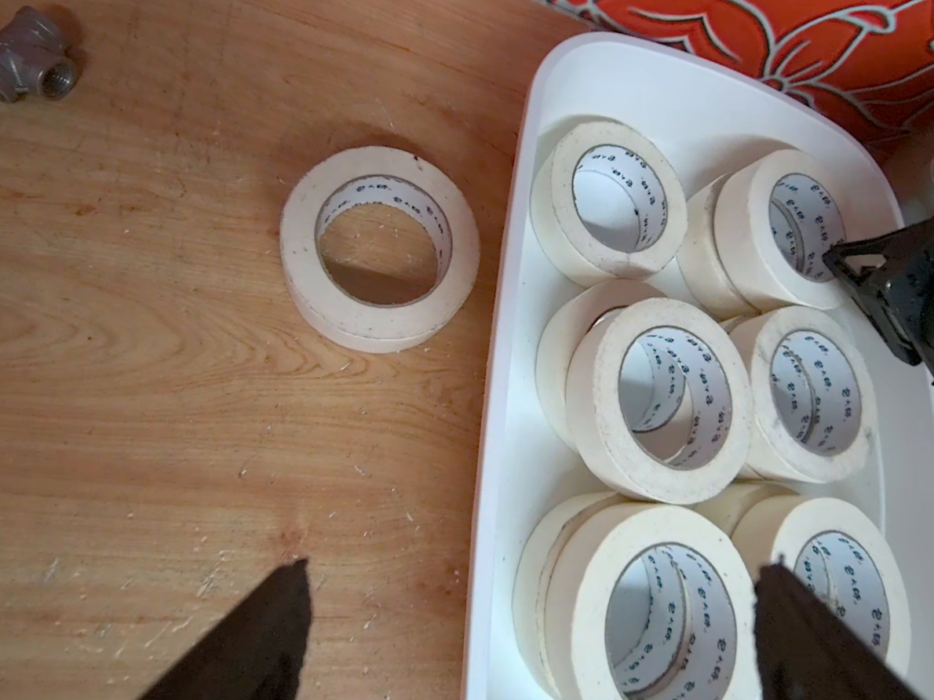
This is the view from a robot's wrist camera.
lateral correction for the metal pipe tee: left
TCP advance needed to reach the metal pipe tee (centimeters): 24
